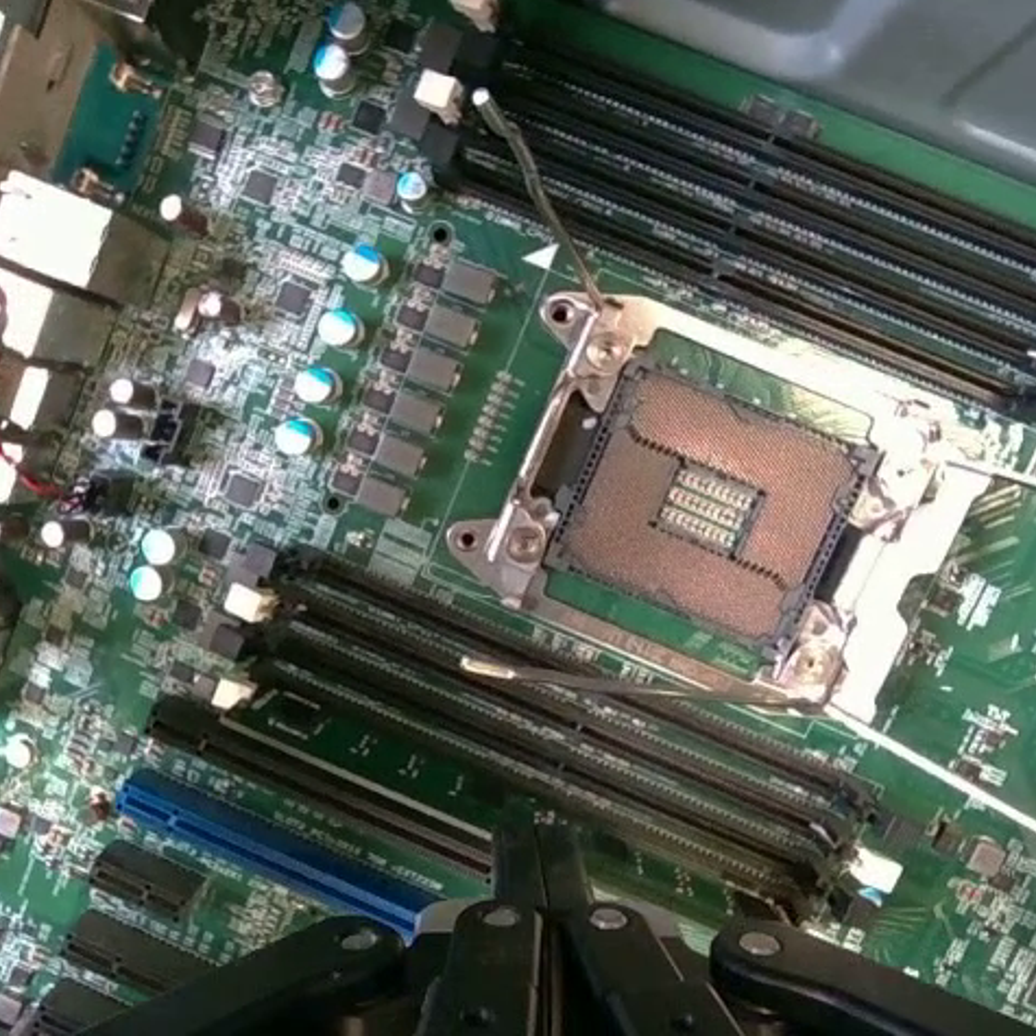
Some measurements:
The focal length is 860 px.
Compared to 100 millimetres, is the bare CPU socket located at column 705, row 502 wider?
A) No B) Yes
A
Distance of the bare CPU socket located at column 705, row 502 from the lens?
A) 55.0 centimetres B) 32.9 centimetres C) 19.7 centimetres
C
